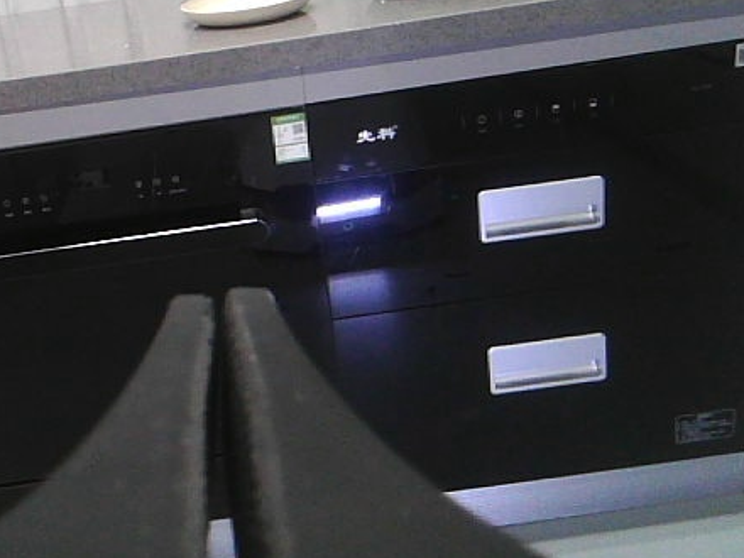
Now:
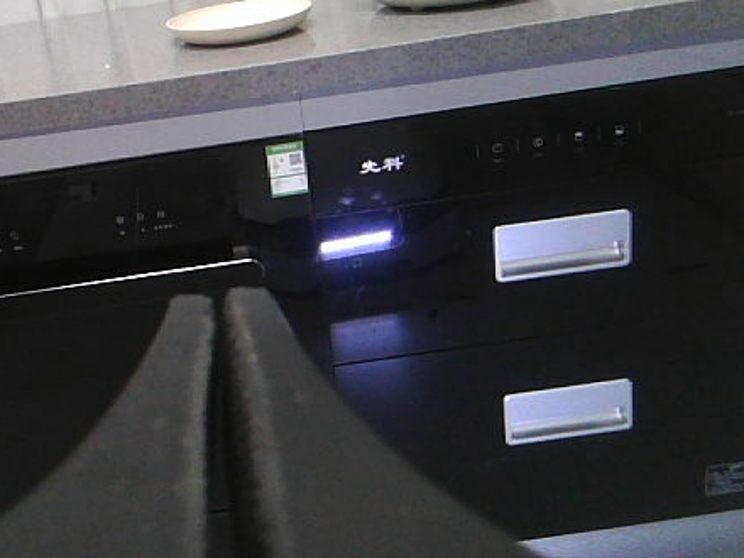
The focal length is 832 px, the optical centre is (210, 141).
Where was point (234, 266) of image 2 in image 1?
[242, 225]
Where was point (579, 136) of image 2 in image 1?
[556, 108]
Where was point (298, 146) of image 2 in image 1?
[300, 117]
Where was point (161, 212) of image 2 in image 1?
[176, 177]
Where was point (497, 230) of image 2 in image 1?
[482, 195]
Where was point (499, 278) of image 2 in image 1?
[483, 239]
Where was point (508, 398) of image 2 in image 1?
[492, 350]
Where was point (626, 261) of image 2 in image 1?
[600, 224]
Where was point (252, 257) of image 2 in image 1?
[258, 218]
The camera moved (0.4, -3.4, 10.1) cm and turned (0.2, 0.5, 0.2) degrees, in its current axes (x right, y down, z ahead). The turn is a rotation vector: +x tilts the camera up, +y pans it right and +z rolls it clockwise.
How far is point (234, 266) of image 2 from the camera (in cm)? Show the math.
Match in image 1: (242, 225)
Lens distortion: small
Corrected for the turn = (242, 225) rotated by (-0.2, -0.5, -0.2) degrees = (235, 228)
Disparity in y = 228 - 266 = -38 px
Pixels from centre = 228 - 141 = 87 px
Depth = (focal length * move down - pixels from centre * move ahead) / disparity = (832 * (-3.4) - 87 * 10.1) / (-38) = (-2828.8 - 878.7) / (-38) = -3707.5 / (-38) = 97.6 cm
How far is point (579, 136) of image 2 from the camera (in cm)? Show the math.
Match in image 1: (556, 108)
Lens distortion: small
Corrected for the turn = (556, 108) rotated by (-0.2, -0.5, -0.2) degrees = (547, 110)
Disparity in x = 547 - 579 = -32 px
Pixels from centre = 547 - 210 = 337 px
Depth = (focal length * move right - pixels from centre * move ahead) / disparity = (832 * 0.4 - 337 * 10.1) / (-32) = (332.8 - 3403.7) / (-32) = -3070.9 / (-32) = 96.0 cm
